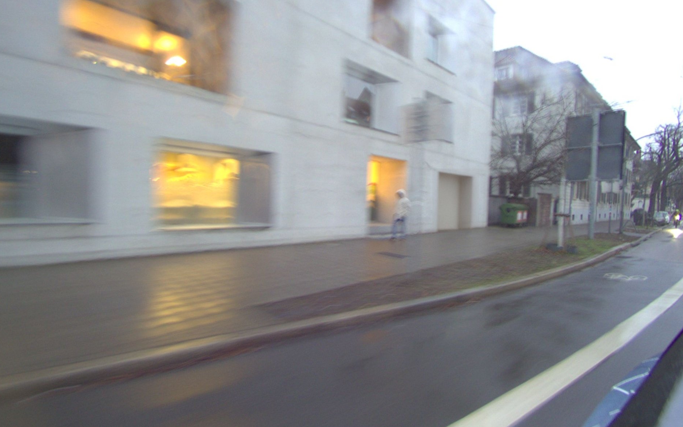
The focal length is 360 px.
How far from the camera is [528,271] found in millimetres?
8331

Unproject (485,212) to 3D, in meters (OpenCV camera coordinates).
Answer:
(8.37, -0.08, 21.10)

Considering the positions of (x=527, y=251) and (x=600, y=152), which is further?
(x=600, y=152)

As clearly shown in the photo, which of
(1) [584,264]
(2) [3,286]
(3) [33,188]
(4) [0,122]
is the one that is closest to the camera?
(2) [3,286]

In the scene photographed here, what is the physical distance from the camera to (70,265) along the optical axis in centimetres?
698

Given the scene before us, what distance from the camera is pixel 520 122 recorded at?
98.2 ft

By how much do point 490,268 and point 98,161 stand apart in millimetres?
8902

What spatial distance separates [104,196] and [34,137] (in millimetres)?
1640

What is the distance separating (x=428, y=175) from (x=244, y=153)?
9252 mm

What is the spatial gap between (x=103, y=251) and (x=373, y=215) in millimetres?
11147

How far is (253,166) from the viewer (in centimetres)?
1041

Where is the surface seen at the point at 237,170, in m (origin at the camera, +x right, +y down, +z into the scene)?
(-2.99, -1.18, 10.29)

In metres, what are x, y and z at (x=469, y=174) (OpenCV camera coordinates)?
(6.89, -2.01, 19.48)

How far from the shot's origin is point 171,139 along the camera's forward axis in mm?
8565

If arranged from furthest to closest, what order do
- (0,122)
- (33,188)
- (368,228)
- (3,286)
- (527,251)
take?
(368,228)
(527,251)
(33,188)
(0,122)
(3,286)

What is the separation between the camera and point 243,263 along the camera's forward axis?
7808 mm

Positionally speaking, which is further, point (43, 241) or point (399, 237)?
point (399, 237)

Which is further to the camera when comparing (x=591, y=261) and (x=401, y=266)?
(x=591, y=261)

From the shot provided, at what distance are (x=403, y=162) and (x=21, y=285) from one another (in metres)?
12.8

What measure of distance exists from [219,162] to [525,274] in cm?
1239

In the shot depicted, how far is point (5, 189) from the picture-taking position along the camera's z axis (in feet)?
22.5

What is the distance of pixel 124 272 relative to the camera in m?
6.51

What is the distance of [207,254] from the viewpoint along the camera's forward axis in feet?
29.4
